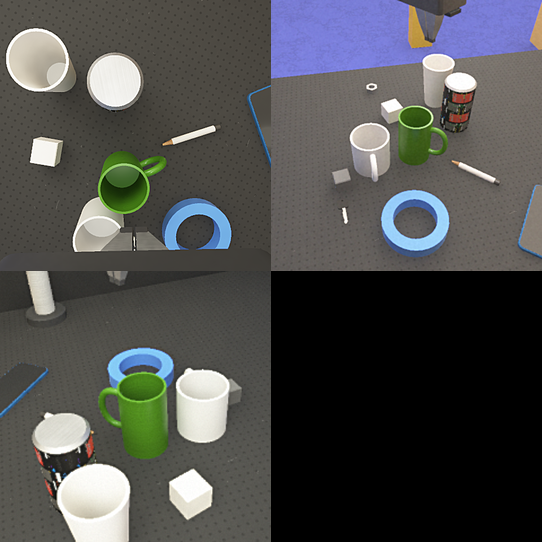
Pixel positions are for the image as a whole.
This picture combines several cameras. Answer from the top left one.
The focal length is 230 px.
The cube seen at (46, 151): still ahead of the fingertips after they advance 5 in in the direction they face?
Yes
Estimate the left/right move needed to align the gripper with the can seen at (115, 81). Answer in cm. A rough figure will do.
2 cm to the left
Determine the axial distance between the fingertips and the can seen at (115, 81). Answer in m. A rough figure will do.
0.14 m
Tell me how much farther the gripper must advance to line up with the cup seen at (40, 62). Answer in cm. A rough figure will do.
21 cm
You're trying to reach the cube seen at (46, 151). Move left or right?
Left
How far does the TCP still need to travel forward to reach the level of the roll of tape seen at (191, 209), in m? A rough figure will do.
0.23 m
